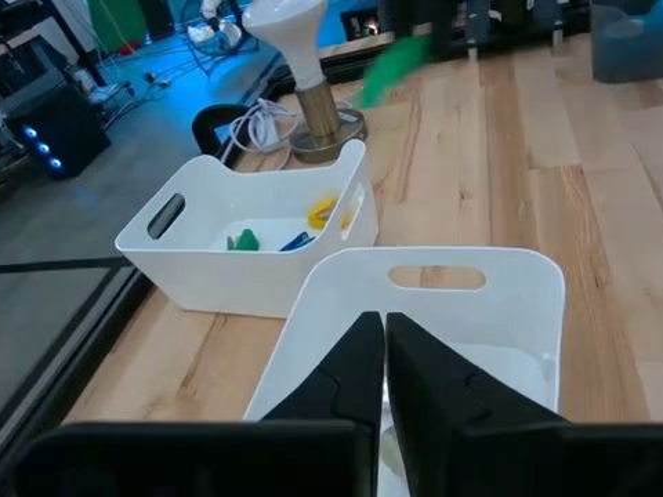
**Please tell me the depth of pixel column 86, row 87 as seen from the camera.
[a] 2.16 m
[b] 3.76 m
[c] 6.56 m
[d] 1.24 m**
[b]

**What's the distance from my viewpoint to pixel column 205, row 336?
[a] 0.82 m
[b] 0.17 m
[c] 0.37 m
[d] 0.08 m**
[c]

**Estimate how far from the lens pixel column 357, row 32 is.
[a] 1.02 m
[b] 2.30 m
[c] 1.53 m**
[b]

**Distance of pixel column 254, row 267 from the lens?
[a] 0.62 m
[b] 1.23 m
[c] 0.16 m
[d] 0.31 m**
[d]

**Please tell me the depth of pixel column 7, row 274 as seen from the camera.
[a] 0.84 m
[b] 2.38 m
[c] 0.50 m
[d] 1.41 m**
[b]

